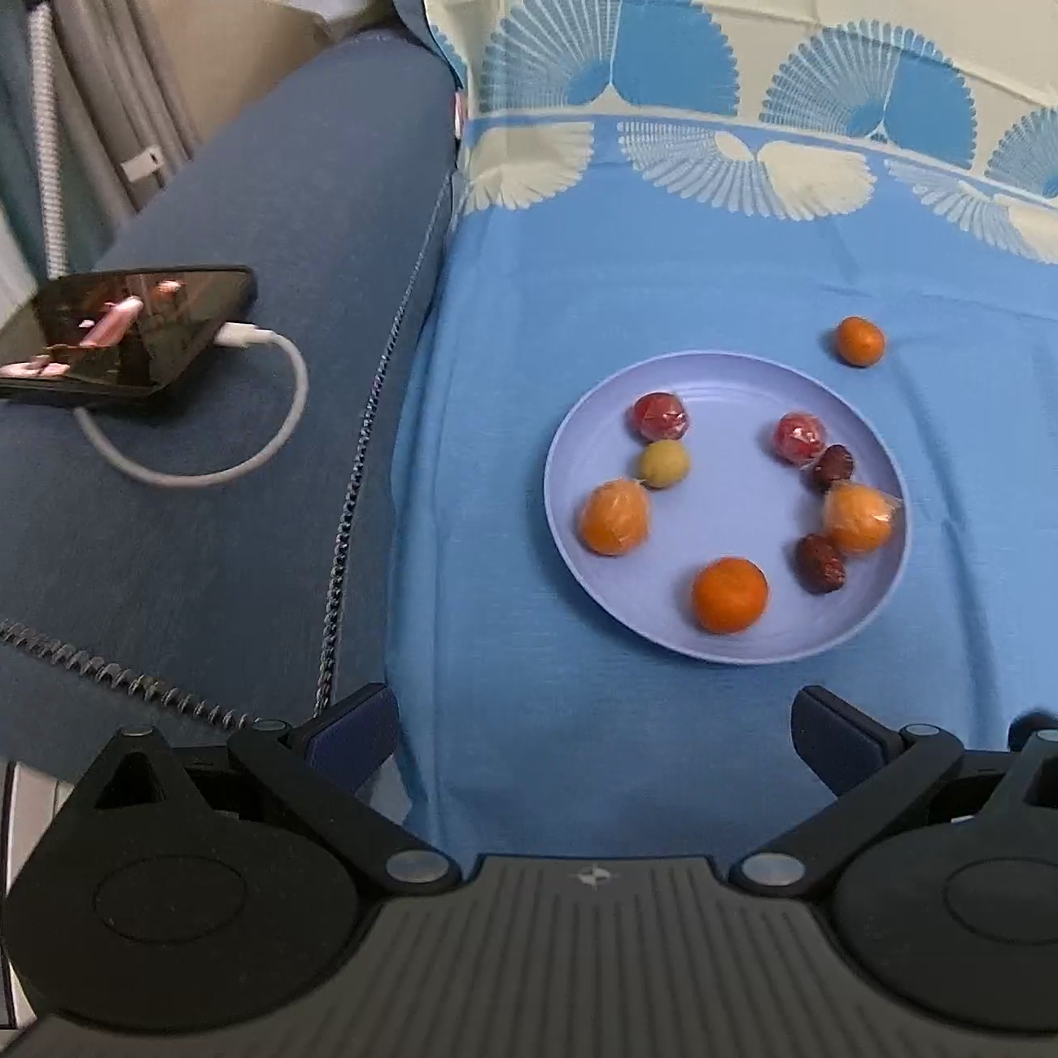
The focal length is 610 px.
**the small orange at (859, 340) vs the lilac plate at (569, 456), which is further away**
In this photo, of the small orange at (859, 340) and the lilac plate at (569, 456), the more distant one is the small orange.

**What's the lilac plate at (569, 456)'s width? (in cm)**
The real-world width of the lilac plate at (569, 456) is close to 20.1 cm.

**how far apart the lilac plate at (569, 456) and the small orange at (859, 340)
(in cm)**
From the lilac plate at (569, 456) to the small orange at (859, 340) it is 23.0 cm.

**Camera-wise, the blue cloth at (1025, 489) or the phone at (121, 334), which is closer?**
Between the blue cloth at (1025, 489) and the phone at (121, 334), the one more in the foreground is the phone.

